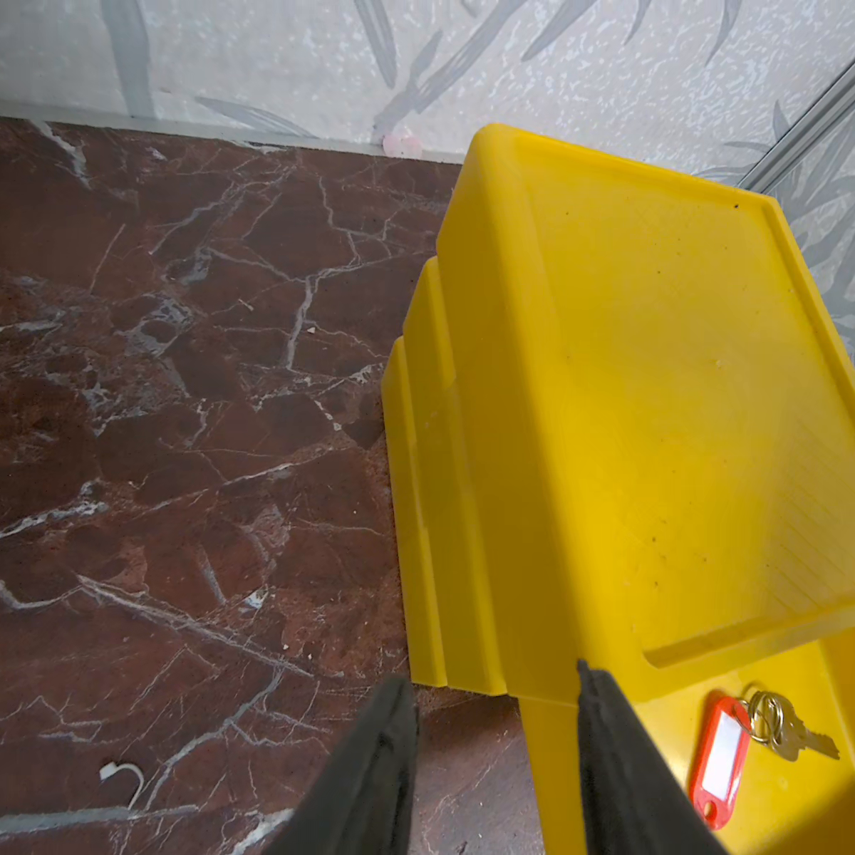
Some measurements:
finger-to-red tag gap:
17 cm
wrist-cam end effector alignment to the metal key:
right 13 cm, down 13 cm
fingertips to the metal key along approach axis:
8 cm
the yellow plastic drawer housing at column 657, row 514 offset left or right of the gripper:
right 5 cm
